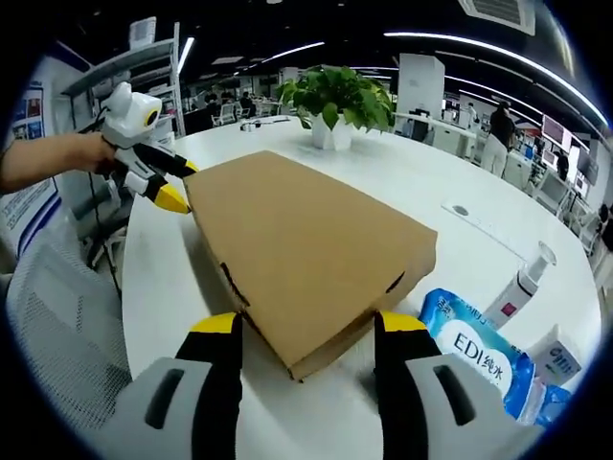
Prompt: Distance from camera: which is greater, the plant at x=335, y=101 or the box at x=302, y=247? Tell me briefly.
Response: I think the plant.

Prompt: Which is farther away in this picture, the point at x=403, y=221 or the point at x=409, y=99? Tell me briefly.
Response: The point at x=409, y=99 is farther.

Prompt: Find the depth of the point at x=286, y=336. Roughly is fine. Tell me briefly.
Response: The point at x=286, y=336 sits about 8 cm away.

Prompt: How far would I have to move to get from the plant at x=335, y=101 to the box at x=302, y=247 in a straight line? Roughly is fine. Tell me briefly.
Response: 53 cm

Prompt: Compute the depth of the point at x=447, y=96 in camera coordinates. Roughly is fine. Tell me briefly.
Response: I'd say 389 cm.

